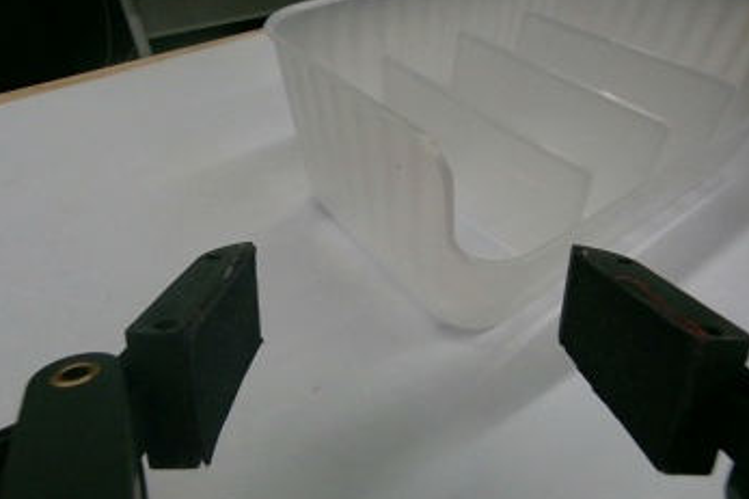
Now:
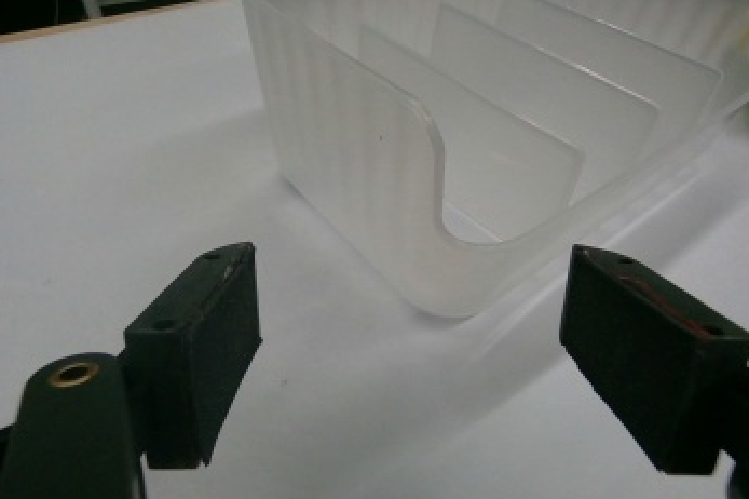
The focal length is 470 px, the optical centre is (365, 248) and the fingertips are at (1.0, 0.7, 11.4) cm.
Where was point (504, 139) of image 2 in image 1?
[517, 161]
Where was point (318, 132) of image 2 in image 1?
[344, 160]
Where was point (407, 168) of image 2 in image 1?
[422, 193]
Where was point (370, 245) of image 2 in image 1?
[394, 262]
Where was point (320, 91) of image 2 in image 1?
[344, 125]
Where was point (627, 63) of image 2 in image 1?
[643, 80]
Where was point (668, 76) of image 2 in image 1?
[685, 91]
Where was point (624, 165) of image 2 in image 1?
[642, 179]
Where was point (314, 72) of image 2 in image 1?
[338, 108]
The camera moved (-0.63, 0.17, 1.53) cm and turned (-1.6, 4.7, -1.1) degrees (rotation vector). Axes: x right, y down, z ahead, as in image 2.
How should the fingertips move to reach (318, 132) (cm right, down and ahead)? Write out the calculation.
Same point in image 1: (344, 160)
Lens distortion: small
Corrected for the turn = (344, 160) rotated by (1.6, -4.7, 1.1) degrees = (307, 145)
Parallax in y = 145 - 132 = 13 px
Pixels from centre = 145 - 248 = -103 px
Depth = (focal length * move down - pixels from centre * move ahead) / parallax = (470 * 0.17 - (-103) * 1.53) / 13 = (79.9 - (-157.59)) / 13 = 237.49 / 13 = 18.3 cm
Right of the camera = (x - centre x) * depth / focal length = (318 - 365) * 18.3 / 470 = -1.8 cm
Down from the camera = (y - centre y) * depth / focal length = (132 - 248) * 18.3 / 470 = -4.5 cm
From the fingertips = (right, down, depth) - fingertips = (-1.8, -4.5, 18.3) - (1.0, 0.7, 11.4) = (-2.8, -5.2, 6.9) cm
Between the fingers? no
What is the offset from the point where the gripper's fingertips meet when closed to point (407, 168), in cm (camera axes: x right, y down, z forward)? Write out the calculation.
Same point in image 1: (422, 193)
Lens distortion: small
Corrected for the turn = (422, 193) rotated by (1.6, -4.7, 1.1) degrees = (384, 181)
Parallax in x = 384 - 407 = -23 px
Pixels from centre = 384 - 365 = 19 px
Depth = (focal length * move right - pixels from centre * move ahead) / parallax = (470 * (-0.63) - 19 * 1.53) / (-23) = (-296.1 - 29.07) / (-23) = -325.17 / (-23) = 14.1 cm
Right of the camera = (x - centre x) * depth / focal length = (407 - 365) * 14.1 / 470 = 1.3 cm
Down from the camera = (y - centre y) * depth / focal length = (168 - 248) * 14.1 / 470 = -2.4 cm
From the fingertips = (right, down, depth) - fingertips = (1.3, -2.4, 14.1) - (1.0, 0.7, 11.4) = (0.3, -3.1, 2.7) cm
Between the fingers? no
